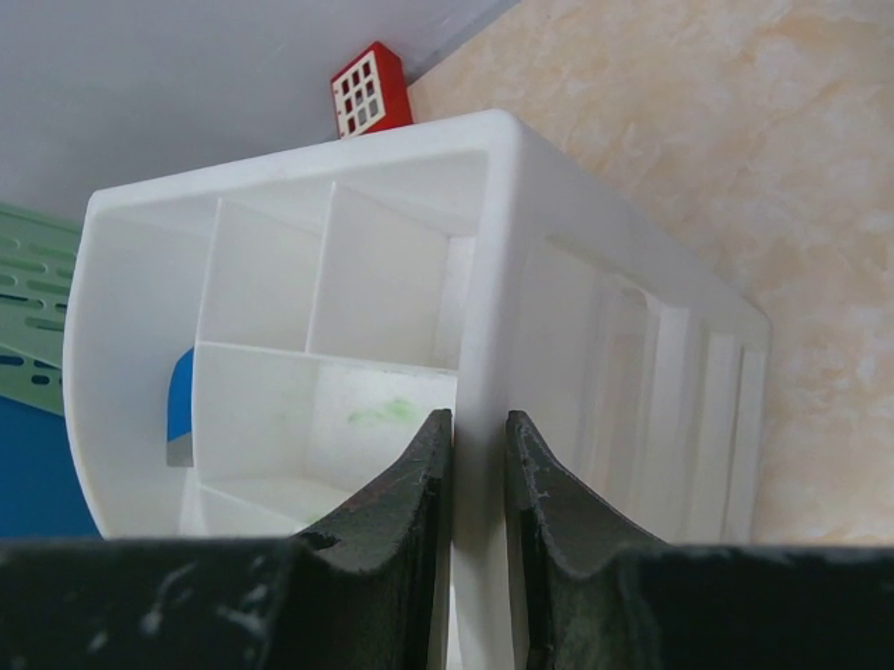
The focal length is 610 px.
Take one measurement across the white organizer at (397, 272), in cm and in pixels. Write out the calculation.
True size ≈ 32.7 cm
Edge pixels: (78, 473), (768, 335)
Size in the image = √((768 − 78)² + (473 − 335)²) = 704 px
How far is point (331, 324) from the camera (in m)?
0.20
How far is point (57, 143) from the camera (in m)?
0.58
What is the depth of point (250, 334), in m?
0.24
